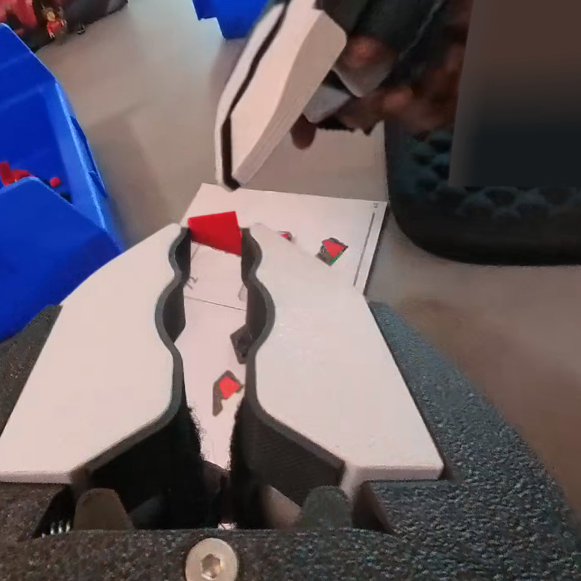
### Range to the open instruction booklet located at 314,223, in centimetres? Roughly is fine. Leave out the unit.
28

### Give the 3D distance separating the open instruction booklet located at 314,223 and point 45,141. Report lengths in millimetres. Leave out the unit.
253

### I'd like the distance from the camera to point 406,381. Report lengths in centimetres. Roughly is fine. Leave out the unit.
8

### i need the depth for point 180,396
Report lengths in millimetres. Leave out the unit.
74

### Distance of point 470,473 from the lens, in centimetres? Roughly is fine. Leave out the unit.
7

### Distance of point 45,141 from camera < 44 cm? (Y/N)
Y

